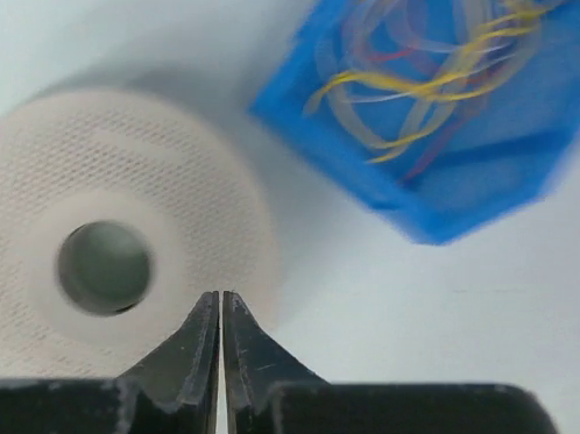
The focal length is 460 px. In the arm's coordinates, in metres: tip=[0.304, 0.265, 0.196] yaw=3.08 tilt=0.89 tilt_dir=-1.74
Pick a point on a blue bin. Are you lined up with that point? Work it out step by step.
Blue bin: at (496, 164)
Going straight down, the gripper lands at: (197, 277)
Offset right in the image ~ 0.179 m
Offset up in the image ~ 0.067 m
Image right, in the arm's axes = (cos(yaw), sin(yaw)) = (cos(3.08), sin(3.08)) = (-0.998, 0.062)
Image up, in the arm's axes = (-sin(yaw), cos(yaw)) = (-0.062, -0.998)
Move = offset right * image right + offset up * image up = 0.179 * (-0.998, 0.062) + 0.067 * (-0.062, -0.998) = (-0.183, -0.056) m
Goal = tip + move = (0.304, 0.265) + (-0.183, -0.056) = (0.121, 0.209) m
Distance to move = sqrt((-0.183)**2 + (-0.056)**2) = 0.191 m
Lined up (within 0.02 m)? 0.191 >= 0.02, so no
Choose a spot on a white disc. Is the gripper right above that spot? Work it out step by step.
White disc: at (70, 162)
Going straight down, the gripper lands at: (197, 277)
Offset right in the image ~ -0.070 m
Offset up in the image ~ 0.065 m
Image right, in the arm's axes = (cos(yaw), sin(yaw)) = (cos(3.08), sin(3.08)) = (-0.998, 0.062)
Image up, in the arm's axes = (-sin(yaw), cos(yaw)) = (-0.062, -0.998)
Move = offset right * image right + offset up * image up = -0.070 * (-0.998, 0.062) + 0.065 * (-0.062, -0.998) = (0.066, -0.069) m
Goal = tip + move = (0.304, 0.265) + (0.066, -0.069) = (0.370, 0.196) m
Distance to move = sqrt(0.066**2 + (-0.069)**2) = 0.095 m
Lined up (within 0.02 m)? 0.095 >= 0.02, so no
